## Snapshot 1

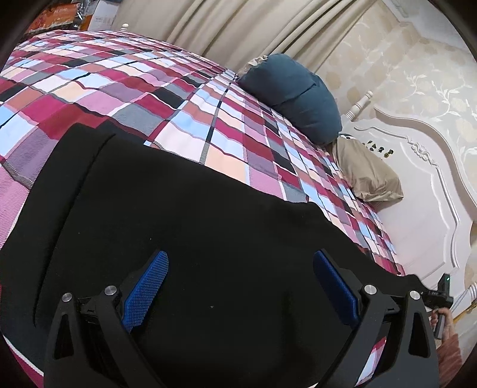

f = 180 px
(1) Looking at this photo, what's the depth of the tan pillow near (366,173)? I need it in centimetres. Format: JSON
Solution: {"estimate_cm": 64.6}
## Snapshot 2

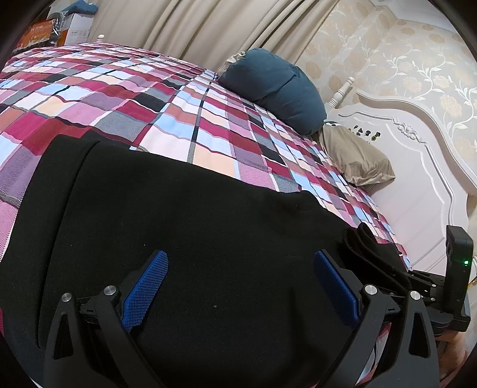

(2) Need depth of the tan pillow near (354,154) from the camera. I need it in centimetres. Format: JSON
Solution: {"estimate_cm": 68.6}
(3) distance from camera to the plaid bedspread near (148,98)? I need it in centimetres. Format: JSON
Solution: {"estimate_cm": 26.7}
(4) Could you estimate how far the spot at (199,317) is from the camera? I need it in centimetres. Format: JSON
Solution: {"estimate_cm": 9.1}
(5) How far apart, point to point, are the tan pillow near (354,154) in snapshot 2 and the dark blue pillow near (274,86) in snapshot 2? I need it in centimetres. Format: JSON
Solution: {"estimate_cm": 46.1}
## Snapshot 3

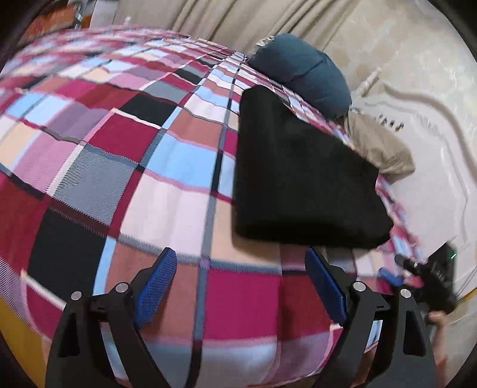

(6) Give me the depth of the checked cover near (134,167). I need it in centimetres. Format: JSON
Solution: {"estimate_cm": 13.3}
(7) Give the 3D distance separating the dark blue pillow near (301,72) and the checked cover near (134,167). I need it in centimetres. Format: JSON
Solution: {"estimate_cm": 80.7}
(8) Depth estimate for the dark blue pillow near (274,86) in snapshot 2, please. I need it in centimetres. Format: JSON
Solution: {"estimate_cm": 65.0}
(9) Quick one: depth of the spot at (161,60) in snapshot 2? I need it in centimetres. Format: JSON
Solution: {"estimate_cm": 60.4}
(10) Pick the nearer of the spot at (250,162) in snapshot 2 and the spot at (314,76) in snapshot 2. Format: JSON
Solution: {"estimate": "spot at (250,162) in snapshot 2"}
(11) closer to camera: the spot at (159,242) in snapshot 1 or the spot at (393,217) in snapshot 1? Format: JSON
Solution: {"estimate": "spot at (159,242) in snapshot 1"}
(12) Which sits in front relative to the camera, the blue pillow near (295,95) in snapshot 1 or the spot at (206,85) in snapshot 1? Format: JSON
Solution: {"estimate": "spot at (206,85) in snapshot 1"}
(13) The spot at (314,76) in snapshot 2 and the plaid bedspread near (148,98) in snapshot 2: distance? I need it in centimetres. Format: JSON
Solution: {"estimate_cm": 156.1}
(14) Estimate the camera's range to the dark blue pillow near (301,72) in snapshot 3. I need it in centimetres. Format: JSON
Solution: {"estimate_cm": 62.1}
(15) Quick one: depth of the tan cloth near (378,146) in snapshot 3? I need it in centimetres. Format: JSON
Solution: {"estimate_cm": 61.1}
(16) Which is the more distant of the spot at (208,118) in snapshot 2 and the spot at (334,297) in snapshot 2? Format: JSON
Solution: {"estimate": "spot at (208,118) in snapshot 2"}
